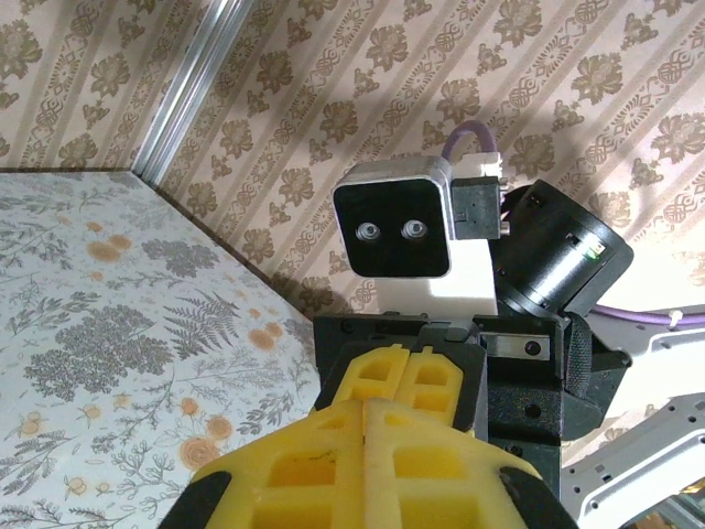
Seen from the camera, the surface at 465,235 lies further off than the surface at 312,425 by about 8.1 centimeters.
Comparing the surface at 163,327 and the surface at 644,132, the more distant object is the surface at 644,132.
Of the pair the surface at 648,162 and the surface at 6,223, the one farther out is the surface at 648,162.
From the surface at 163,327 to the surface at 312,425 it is 49.8 centimeters.
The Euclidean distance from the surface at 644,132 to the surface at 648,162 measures 4.3 centimeters.
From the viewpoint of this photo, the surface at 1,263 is 44.9 centimeters away.
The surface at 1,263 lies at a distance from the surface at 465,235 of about 50.7 centimeters.
